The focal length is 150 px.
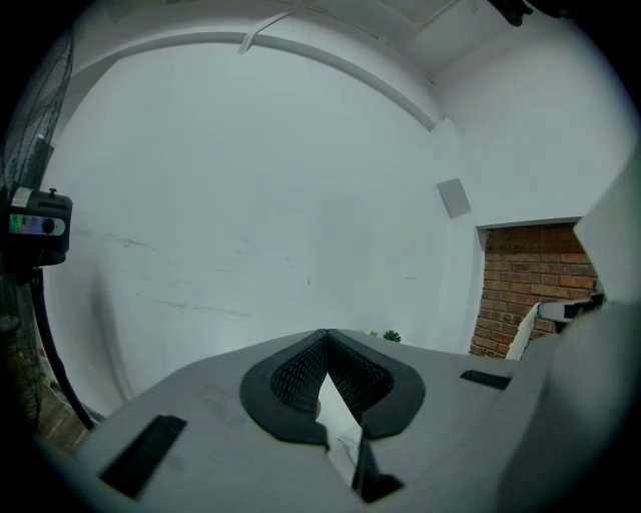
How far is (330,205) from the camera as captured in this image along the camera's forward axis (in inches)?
18.07

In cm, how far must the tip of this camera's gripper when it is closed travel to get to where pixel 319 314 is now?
36.1

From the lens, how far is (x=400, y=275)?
1.881 feet

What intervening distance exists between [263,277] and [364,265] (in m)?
0.323

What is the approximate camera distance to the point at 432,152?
0.713 m

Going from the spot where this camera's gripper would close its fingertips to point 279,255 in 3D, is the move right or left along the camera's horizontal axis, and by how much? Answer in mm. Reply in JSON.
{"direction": "left", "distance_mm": 122}

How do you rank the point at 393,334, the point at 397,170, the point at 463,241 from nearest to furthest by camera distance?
the point at 393,334
the point at 397,170
the point at 463,241

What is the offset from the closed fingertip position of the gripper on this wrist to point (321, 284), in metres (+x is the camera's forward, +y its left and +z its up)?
(0.339, 0.010, -0.029)

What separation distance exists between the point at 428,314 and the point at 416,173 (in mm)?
718

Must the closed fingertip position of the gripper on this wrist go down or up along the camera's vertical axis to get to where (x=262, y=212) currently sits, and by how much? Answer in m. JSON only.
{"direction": "up", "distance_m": 0.172}

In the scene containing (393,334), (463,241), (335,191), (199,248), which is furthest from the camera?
(463,241)

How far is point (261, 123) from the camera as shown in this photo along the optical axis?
0.371 m

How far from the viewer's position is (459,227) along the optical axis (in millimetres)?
686

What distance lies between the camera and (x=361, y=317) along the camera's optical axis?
50.4 cm

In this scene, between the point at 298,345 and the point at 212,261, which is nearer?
the point at 298,345

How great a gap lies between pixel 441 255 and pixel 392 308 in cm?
44.4

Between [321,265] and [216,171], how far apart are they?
40.1 centimetres

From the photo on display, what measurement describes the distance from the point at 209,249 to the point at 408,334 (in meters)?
0.829

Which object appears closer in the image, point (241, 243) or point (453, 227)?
point (241, 243)

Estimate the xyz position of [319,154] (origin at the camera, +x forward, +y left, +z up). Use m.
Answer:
(0.444, 0.006, 0.337)

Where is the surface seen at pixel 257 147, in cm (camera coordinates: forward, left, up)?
(37.2, 18.9, 32.3)

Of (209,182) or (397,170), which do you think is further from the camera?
(397,170)

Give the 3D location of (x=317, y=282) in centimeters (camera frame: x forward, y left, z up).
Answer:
(44.6, 1.1, -7.6)

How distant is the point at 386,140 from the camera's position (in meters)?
0.560

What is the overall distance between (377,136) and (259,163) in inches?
20.49

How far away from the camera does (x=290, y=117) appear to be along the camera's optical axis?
15.88 inches

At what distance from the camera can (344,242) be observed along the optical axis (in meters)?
0.477
